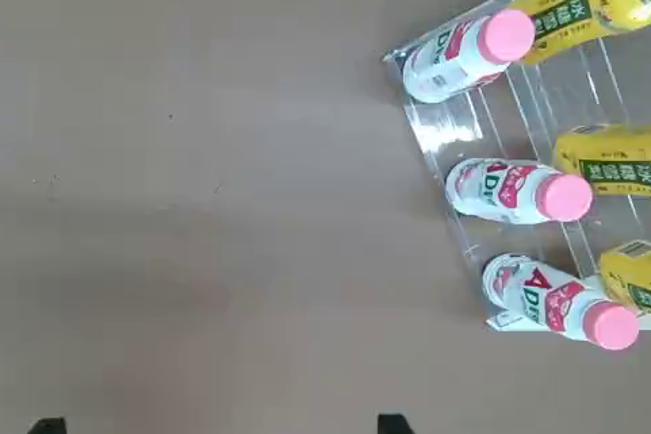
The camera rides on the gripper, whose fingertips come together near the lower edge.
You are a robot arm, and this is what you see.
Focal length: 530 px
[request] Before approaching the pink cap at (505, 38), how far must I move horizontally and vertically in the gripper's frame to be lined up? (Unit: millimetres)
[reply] 203 mm to the right; 179 mm up
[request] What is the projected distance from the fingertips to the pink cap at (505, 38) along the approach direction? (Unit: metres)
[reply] 0.276 m
